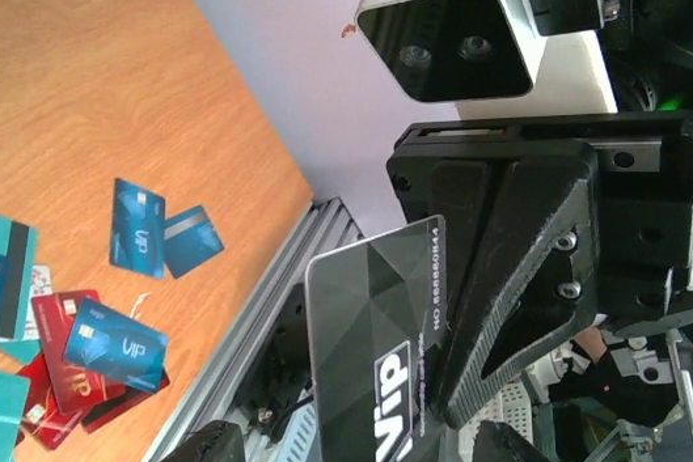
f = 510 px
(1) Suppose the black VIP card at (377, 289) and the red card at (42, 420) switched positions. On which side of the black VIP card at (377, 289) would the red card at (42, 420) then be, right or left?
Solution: right
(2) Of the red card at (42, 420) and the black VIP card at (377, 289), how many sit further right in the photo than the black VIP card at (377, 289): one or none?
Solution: none
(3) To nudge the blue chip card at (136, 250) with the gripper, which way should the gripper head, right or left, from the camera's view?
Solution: left
